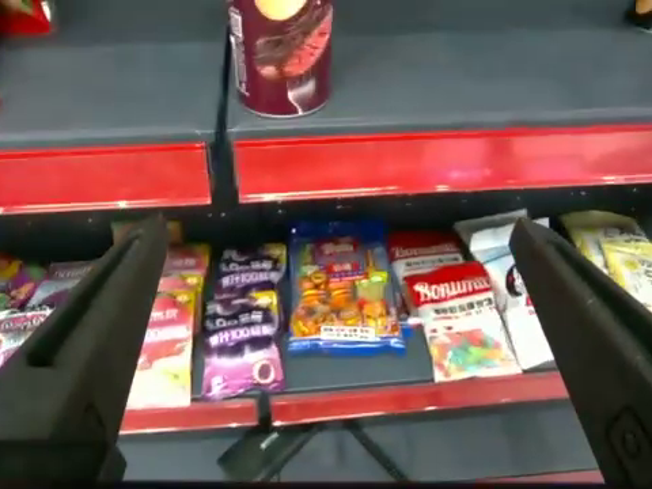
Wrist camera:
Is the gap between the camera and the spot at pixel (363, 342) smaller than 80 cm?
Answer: yes
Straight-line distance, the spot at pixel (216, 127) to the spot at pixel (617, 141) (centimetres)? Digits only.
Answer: 26.7
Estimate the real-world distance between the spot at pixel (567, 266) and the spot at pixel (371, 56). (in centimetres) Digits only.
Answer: 29.5
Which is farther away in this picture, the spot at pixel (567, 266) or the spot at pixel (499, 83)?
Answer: spot at pixel (499, 83)
